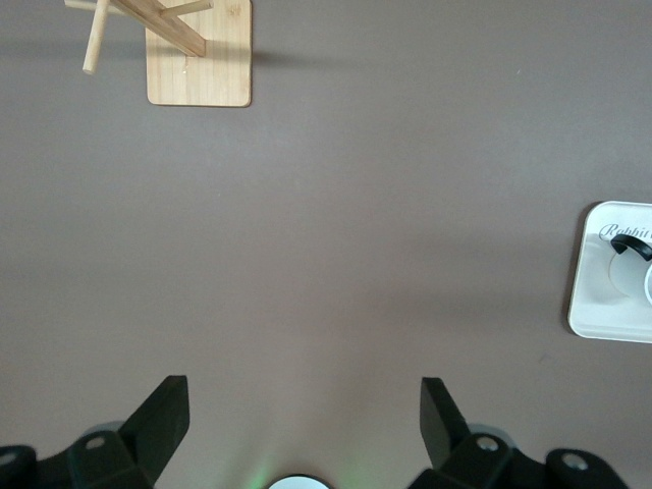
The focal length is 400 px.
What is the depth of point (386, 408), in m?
0.685
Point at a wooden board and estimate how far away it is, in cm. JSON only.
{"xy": [201, 61], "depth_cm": 60.1}
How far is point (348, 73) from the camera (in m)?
0.597
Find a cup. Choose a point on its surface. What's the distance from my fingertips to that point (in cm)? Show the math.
Where the fingertips would meet: at (304, 398), depth ≈ 16.4 cm
Cup: at (630, 268), depth ≈ 56.9 cm
Ahead = object depth - fingertip depth = 56.9 - 16.4 = 40.5 cm
Right of the fingertips ≈ 44.8 cm
Down from the fingertips ≈ -3.4 cm
Total distance = sqrt(ahead^2 + right^2 + down^2) = sqrt(40.5^2 + 44.8^2 + (-3.4)^2) = 60.5 cm
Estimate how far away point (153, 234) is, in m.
0.656
